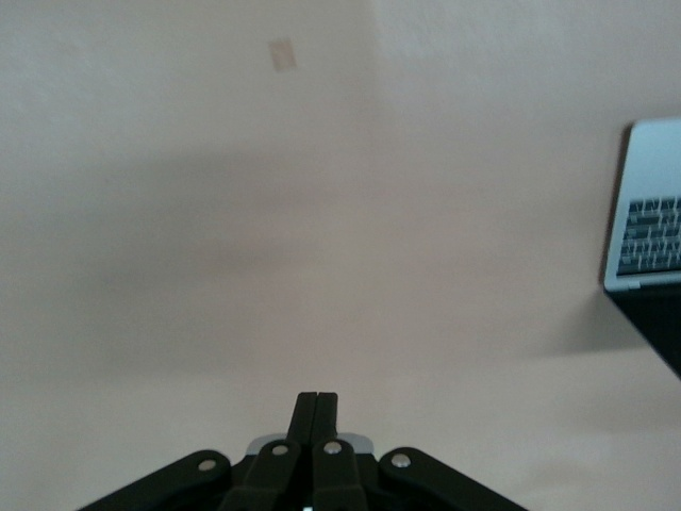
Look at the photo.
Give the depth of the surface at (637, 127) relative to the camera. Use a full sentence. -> The distance from the camera to the surface at (637, 127) is 45.8 cm.
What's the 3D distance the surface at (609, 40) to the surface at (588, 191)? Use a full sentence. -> distance from the surface at (609, 40) to the surface at (588, 191) is roughly 16.0 cm
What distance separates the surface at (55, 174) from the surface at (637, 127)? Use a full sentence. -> The direct distance between the surface at (55, 174) and the surface at (637, 127) works out to 66.6 cm.
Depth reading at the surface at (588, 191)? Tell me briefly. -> The surface at (588, 191) sits 49.1 cm from the camera.
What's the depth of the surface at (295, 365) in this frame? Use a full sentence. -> Relative to the camera, the surface at (295, 365) sits at a depth of 58.4 cm.
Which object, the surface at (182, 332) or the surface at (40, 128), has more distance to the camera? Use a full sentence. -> Between the surface at (182, 332) and the surface at (40, 128), the more distant from the lens is the surface at (182, 332).
